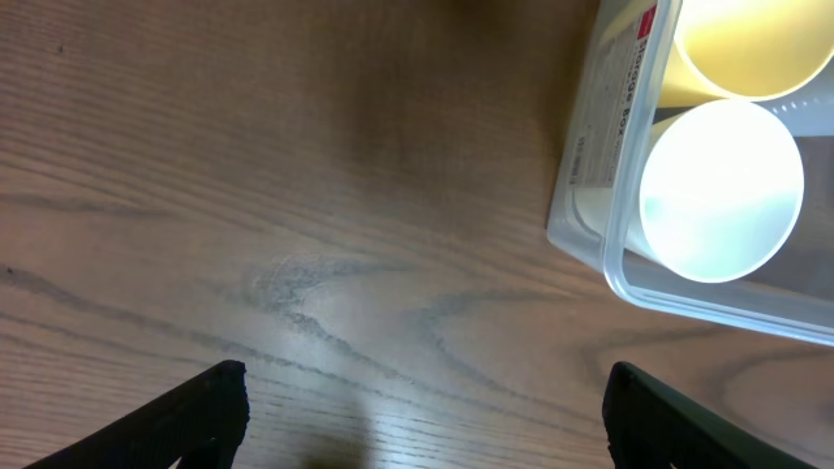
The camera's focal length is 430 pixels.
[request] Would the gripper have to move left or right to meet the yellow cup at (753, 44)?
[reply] Right.
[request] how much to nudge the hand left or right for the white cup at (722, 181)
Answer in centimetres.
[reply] 13.4 centimetres to the right.
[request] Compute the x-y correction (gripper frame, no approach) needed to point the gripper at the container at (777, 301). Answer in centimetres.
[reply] 24.6 centimetres to the right; 9.4 centimetres down.
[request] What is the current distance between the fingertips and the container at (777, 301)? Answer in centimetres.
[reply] 31.4 centimetres.
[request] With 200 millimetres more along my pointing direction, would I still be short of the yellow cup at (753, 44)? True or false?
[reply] False.
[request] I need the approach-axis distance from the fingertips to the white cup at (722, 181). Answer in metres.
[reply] 0.108 metres.
